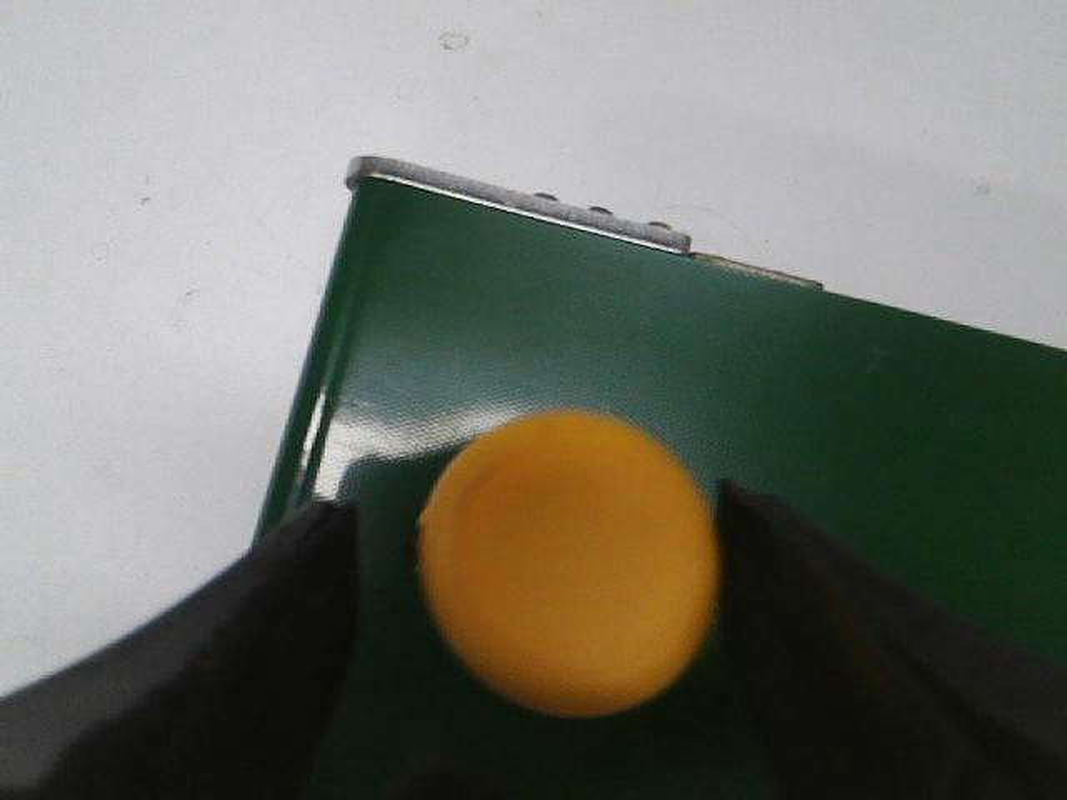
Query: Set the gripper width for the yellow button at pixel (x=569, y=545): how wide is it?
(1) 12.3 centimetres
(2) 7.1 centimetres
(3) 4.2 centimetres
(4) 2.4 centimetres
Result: (3) 4.2 centimetres
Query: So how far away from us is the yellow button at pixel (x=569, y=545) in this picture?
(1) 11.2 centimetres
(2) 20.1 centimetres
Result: (1) 11.2 centimetres
